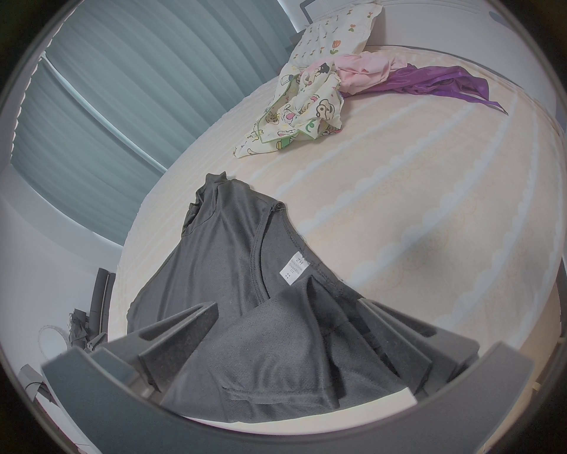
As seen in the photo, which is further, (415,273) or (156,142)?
(156,142)

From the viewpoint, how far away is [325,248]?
0.15m

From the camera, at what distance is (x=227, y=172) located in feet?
1.13

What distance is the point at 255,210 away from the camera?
0.21 metres

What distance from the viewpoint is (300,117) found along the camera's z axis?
0.21m

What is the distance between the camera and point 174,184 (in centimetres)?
60.2

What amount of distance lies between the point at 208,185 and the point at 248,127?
0.853ft

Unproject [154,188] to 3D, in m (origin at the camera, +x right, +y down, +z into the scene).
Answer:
(-1.058, -0.324, 1.006)

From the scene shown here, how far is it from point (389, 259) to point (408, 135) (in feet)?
0.60

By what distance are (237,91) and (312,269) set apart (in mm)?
1583

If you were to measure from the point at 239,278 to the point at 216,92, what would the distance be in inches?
60.97

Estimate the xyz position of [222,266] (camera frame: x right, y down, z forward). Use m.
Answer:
(-0.085, 0.054, 0.204)

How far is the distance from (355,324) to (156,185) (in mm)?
1484

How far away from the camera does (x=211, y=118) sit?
3.701 feet

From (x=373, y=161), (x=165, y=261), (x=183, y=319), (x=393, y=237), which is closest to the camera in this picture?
(x=183, y=319)

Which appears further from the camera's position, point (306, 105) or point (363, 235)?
point (306, 105)

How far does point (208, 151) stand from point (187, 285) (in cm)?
53.8

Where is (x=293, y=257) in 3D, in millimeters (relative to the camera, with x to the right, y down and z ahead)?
(11, 32, 163)

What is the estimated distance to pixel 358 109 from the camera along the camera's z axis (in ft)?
0.77

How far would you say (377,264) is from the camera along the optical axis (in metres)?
0.12

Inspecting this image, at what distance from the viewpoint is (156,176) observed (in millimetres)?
1271

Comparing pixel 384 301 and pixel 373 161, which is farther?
pixel 373 161

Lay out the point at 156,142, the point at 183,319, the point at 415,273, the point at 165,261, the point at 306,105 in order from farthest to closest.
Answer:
the point at 156,142
the point at 165,261
the point at 306,105
the point at 415,273
the point at 183,319
